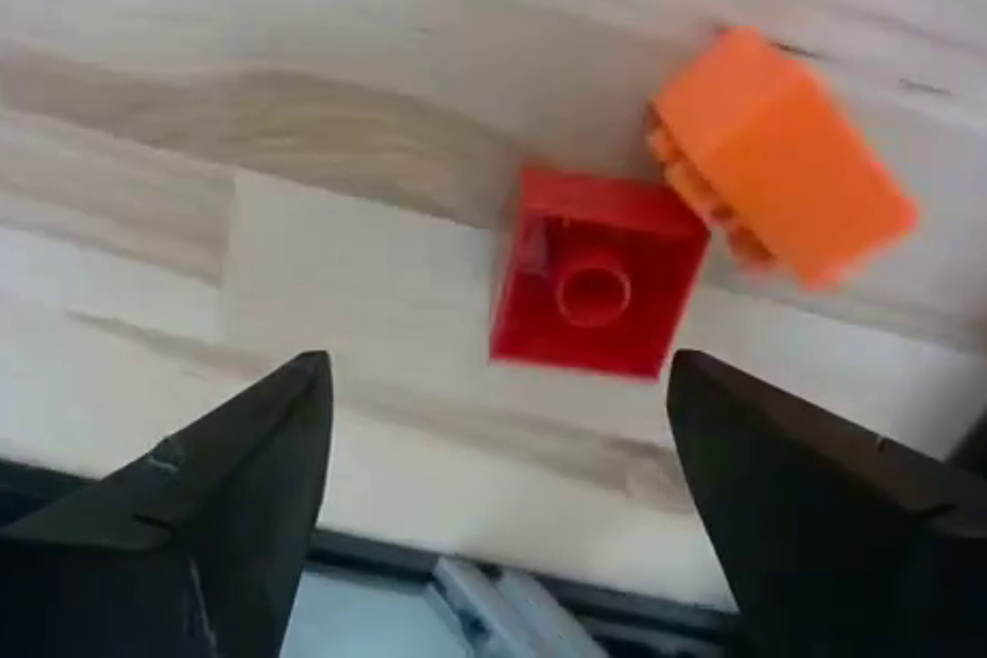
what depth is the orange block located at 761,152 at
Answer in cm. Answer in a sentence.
From the lens, the orange block located at 761,152 is about 10.1 cm away.
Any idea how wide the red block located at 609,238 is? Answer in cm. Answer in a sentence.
The width of the red block located at 609,238 is 3.2 cm.
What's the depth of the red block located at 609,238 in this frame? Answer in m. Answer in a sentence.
Along the camera's viewing axis, the red block located at 609,238 is 0.121 m out.
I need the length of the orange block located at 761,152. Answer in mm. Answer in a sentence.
In real life, the orange block located at 761,152 is about 42 mm long.
